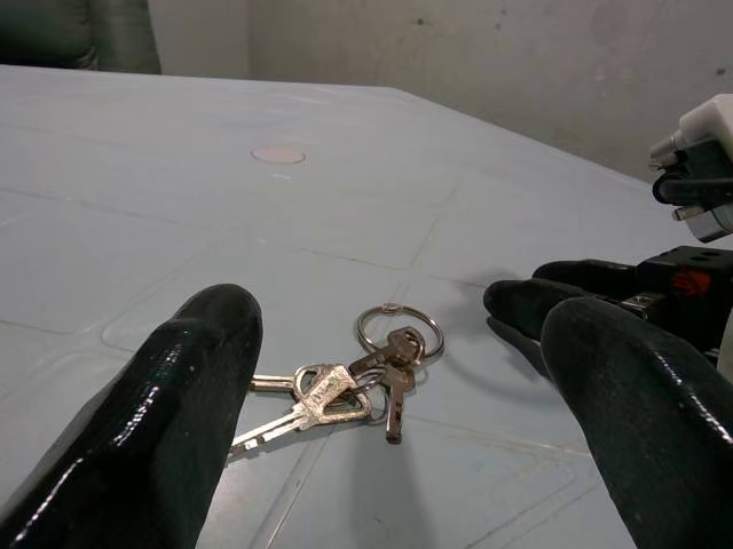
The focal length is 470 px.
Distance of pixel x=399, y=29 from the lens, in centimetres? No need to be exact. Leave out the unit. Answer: 97
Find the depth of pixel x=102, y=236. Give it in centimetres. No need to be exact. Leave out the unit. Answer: 27
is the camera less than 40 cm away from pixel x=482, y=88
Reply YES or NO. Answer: NO
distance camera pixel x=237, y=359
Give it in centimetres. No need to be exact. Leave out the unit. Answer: 9
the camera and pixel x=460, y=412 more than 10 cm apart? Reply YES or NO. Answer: YES
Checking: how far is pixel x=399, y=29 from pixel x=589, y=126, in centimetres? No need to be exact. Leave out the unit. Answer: 44
